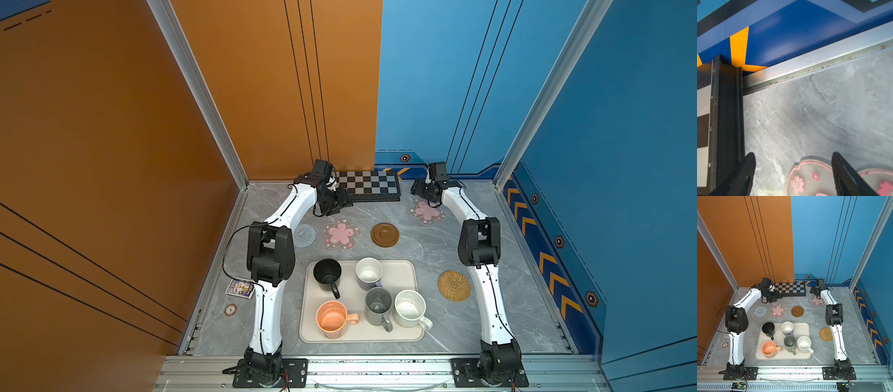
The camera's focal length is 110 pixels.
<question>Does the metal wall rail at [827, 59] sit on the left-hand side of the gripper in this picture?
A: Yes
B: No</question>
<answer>B: No</answer>
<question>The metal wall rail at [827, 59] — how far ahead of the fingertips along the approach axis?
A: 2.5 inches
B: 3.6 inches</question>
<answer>B: 3.6 inches</answer>
